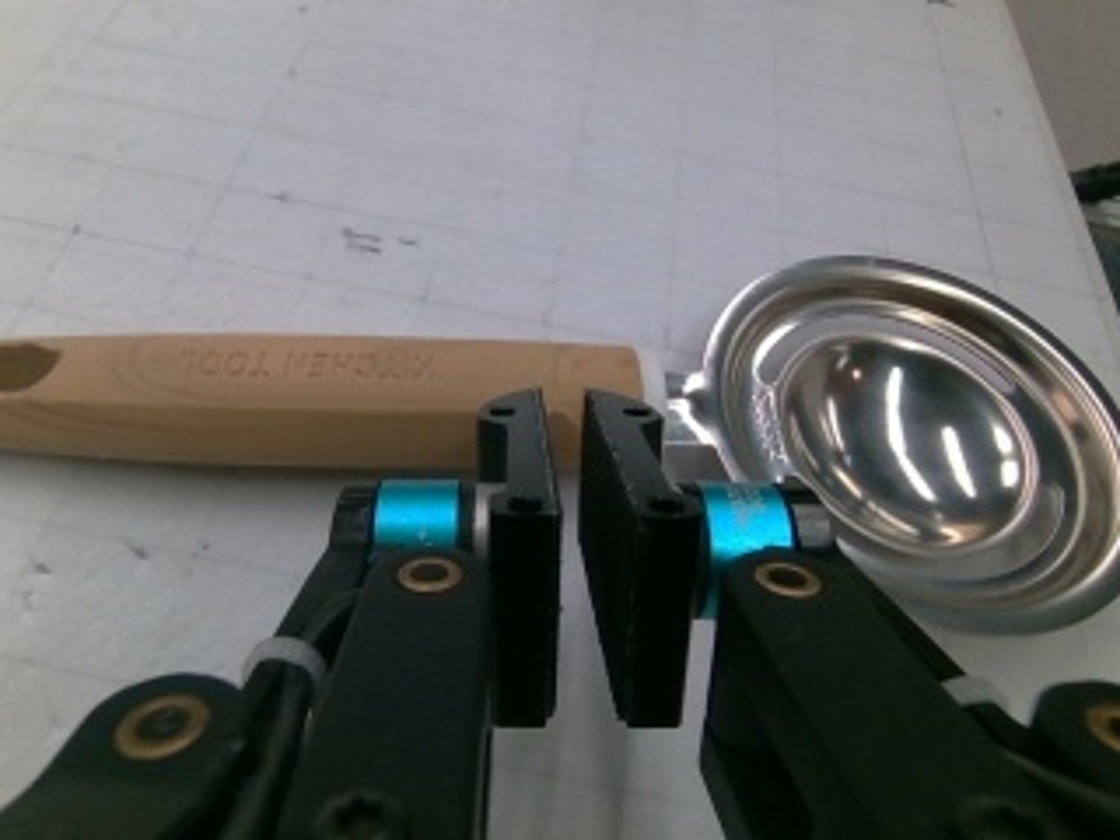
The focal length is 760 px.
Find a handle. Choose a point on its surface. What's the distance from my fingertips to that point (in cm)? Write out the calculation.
Where the fingertips would meet: at (559, 463), depth ≈ 11.2 cm
Handle: at (257, 400), depth ≈ 11.6 cm
Ahead = object depth − fingertip depth = 11.6 − 11.2 = 0.4 cm
Right of the fingertips ≈ -4.6 cm
Down from the fingertips ≈ -0.9 cm
Total distance = √(ahead² + right² + down²) = √(0.4² + (-4.6)² + (-0.9)²) = 4.7 cm
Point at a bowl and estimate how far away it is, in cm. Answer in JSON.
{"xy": [922, 428], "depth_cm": 14.1}
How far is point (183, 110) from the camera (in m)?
0.173
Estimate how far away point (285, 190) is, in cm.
16.2
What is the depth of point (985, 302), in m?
0.148
